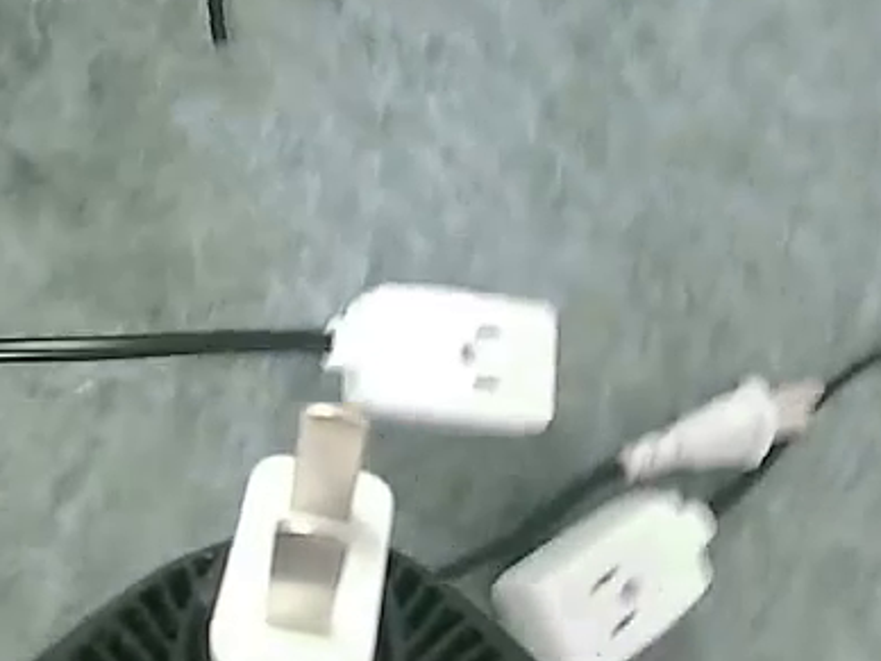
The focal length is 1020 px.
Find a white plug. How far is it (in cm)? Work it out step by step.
Position in the image: (602, 589)
Edge pixels: (576, 526), (656, 636)
Apparent size = √((656 - 576)² + (636 - 526)²) = 136 px
Actual size ≈ 3.3 cm
Distance = focal length × actual size / apparent size = 1020 × 3.3 / 136 = 24.8 cm
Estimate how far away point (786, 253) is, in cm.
30.0
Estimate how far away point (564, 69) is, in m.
0.280
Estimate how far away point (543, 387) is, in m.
0.250
